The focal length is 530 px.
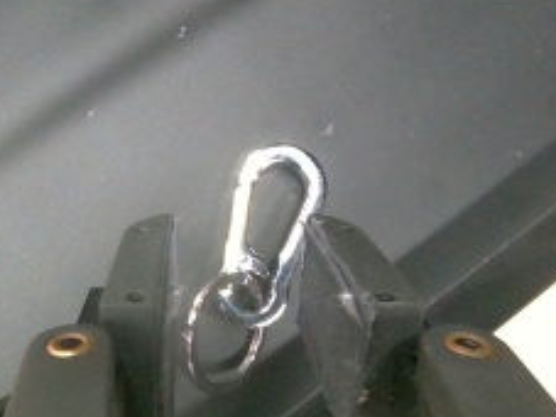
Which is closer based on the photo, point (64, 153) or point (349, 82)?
point (64, 153)

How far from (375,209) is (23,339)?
10.0 cm

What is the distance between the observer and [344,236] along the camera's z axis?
9.8cm

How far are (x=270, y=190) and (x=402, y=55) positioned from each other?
0.183 feet

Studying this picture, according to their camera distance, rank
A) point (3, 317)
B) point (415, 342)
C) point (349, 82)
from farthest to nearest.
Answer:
1. point (349, 82)
2. point (3, 317)
3. point (415, 342)

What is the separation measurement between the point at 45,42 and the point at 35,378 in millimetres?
102

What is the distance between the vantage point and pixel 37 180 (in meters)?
0.13

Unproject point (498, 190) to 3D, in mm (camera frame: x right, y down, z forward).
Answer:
(62, -5, 165)

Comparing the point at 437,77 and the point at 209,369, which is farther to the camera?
the point at 437,77

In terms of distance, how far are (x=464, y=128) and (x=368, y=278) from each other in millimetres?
95

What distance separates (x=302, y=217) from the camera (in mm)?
148

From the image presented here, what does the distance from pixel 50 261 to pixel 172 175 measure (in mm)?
39

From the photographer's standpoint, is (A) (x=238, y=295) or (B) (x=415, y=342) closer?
(B) (x=415, y=342)

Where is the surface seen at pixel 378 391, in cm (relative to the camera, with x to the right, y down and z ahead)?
(1.5, 2.7, 8.1)

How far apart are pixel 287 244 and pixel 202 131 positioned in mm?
38

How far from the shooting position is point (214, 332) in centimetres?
13.8

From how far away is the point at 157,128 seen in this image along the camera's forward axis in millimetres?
139

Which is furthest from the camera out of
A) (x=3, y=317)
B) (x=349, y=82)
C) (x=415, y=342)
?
(x=349, y=82)

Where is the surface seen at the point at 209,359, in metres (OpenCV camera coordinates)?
(-0.018, 0.039, 0.137)

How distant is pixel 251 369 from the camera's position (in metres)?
0.14

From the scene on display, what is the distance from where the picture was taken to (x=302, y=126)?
0.494 feet

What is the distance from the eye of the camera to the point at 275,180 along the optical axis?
14.7 cm

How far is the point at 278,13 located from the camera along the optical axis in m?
0.15
